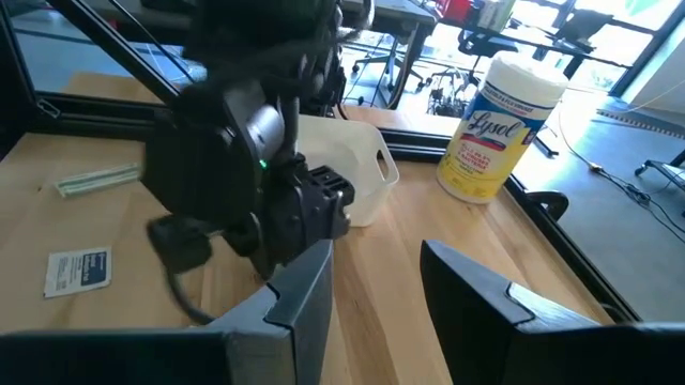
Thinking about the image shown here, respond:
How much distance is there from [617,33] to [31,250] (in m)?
4.986

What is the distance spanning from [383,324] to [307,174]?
185 millimetres

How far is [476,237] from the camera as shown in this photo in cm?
50.6

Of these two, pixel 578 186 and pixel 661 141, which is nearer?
pixel 578 186

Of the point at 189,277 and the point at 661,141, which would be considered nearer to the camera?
the point at 189,277

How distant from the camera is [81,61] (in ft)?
6.924

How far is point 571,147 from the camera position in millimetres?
3368

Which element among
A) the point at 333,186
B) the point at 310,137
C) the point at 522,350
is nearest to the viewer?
the point at 522,350

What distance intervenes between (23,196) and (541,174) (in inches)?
120.67

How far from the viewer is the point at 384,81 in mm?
3219

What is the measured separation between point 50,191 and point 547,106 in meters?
0.608

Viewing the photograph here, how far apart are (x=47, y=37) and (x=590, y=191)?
406.1 centimetres

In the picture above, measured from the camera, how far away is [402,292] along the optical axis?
0.397 meters

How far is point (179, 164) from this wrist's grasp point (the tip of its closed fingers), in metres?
0.118

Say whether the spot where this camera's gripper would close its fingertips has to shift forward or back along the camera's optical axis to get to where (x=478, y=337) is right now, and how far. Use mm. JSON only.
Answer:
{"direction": "back", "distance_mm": 40}

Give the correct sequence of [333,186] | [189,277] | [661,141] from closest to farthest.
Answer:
[333,186], [189,277], [661,141]

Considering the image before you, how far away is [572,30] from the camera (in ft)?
9.024

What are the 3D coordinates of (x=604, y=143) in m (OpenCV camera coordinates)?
(2.726, -0.538, 3.674)

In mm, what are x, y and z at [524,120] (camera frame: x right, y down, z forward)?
(236, -99, 465)

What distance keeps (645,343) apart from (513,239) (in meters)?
0.540

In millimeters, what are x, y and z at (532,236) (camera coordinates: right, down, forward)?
(287, 68, 541)

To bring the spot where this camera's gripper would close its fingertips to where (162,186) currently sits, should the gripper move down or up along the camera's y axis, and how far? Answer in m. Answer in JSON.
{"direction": "up", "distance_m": 0.022}

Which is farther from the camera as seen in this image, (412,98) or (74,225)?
(412,98)

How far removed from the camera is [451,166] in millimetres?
556

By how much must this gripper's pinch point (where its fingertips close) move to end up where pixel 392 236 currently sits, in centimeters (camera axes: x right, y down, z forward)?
(4.6, 3.9, 35.4)

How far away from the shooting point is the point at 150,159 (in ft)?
0.566

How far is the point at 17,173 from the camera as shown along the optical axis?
383mm
